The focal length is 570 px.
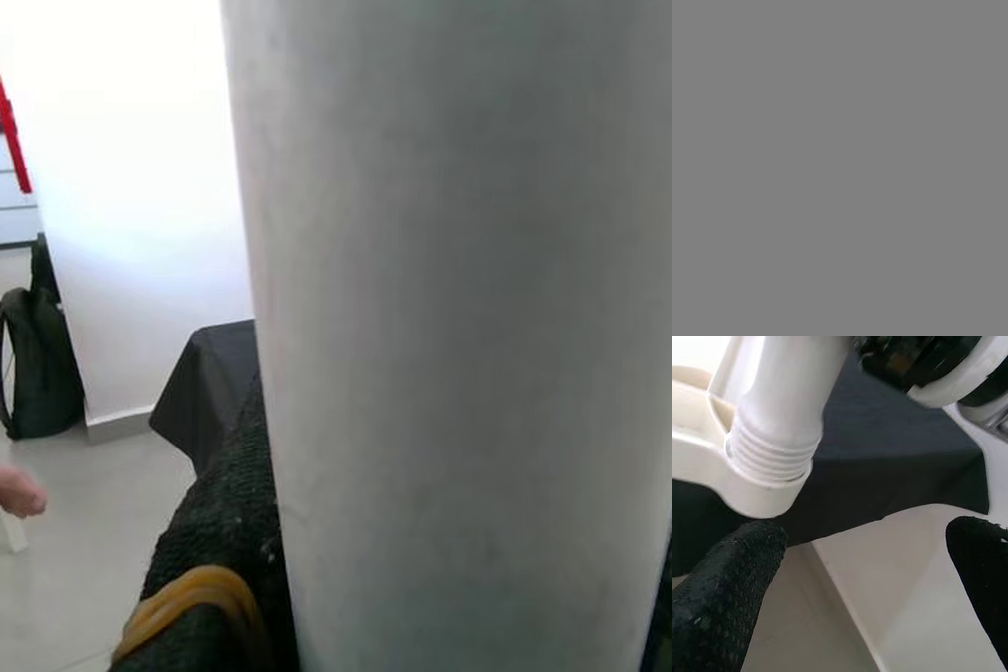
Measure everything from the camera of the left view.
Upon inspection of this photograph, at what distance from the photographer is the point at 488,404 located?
0.052 metres

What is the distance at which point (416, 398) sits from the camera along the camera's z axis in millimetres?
53

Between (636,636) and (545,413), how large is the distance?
0.030 m

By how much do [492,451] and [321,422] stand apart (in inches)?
0.67

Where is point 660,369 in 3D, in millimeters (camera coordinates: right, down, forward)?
(31, 3, 51)

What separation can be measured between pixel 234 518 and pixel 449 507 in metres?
0.023

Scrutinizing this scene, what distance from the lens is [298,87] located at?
0.048 meters

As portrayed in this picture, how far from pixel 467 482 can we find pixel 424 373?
0.012 meters

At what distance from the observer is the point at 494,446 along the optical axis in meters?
0.053

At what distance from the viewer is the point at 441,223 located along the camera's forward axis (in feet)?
0.154

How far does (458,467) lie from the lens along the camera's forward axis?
0.178 ft

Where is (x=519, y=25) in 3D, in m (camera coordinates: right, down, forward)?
(0.014, -0.023, 0.040)

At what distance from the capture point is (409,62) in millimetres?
43

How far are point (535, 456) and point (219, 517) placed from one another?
34mm

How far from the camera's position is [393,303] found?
50 millimetres

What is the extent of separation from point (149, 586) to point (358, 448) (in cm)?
2.6

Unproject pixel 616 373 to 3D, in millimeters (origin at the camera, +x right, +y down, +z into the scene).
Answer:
(26, 3, 50)

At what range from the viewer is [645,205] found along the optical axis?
46 millimetres
